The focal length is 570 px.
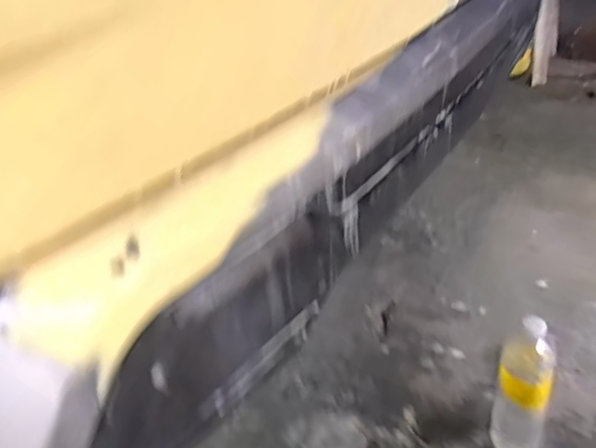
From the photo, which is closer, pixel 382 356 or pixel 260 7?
pixel 260 7

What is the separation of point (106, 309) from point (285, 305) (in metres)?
0.155

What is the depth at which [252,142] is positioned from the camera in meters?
0.418

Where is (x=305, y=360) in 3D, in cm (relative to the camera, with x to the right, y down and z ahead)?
(1.5, 27.4, 113.0)

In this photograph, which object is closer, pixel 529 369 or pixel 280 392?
pixel 529 369

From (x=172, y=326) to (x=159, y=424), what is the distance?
7.1 centimetres

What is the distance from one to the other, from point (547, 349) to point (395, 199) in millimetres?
366

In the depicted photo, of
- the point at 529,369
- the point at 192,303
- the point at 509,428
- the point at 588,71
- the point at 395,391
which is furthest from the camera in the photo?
the point at 588,71

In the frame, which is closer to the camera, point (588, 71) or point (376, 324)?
point (376, 324)

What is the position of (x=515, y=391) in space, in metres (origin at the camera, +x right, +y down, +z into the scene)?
(0.312, 0.240, 0.793)

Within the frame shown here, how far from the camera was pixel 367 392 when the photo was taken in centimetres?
105.6

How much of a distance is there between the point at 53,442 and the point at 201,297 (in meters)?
0.125

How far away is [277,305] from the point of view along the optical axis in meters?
0.451

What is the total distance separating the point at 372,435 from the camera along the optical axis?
3.131ft

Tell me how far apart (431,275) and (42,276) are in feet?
3.931

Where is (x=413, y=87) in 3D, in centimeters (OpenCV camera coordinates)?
(11.7, -13.7, 57.6)

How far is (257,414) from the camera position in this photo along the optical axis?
1.018 m

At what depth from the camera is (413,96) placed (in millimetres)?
570

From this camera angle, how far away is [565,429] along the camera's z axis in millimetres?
905

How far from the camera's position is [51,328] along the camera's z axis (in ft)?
1.093

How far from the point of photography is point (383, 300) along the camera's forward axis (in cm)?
126.8

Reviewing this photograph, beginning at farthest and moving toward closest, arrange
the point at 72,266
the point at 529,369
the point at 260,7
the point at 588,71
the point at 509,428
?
1. the point at 588,71
2. the point at 509,428
3. the point at 529,369
4. the point at 260,7
5. the point at 72,266

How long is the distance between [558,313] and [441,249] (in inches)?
13.86
